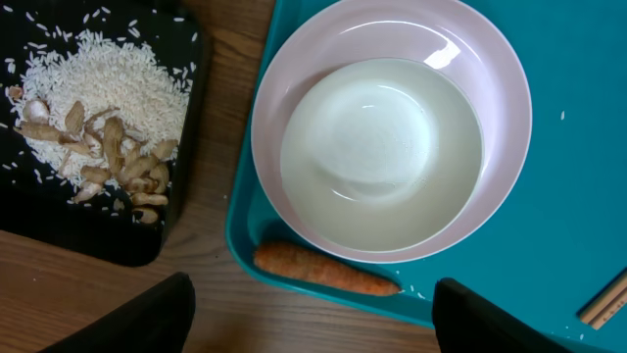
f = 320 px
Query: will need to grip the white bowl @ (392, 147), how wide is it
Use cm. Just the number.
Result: 13.1
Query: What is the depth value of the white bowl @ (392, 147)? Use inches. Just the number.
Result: 9.4
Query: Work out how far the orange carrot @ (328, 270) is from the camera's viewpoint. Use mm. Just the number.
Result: 248
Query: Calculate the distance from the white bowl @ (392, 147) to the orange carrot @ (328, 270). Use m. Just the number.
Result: 0.106
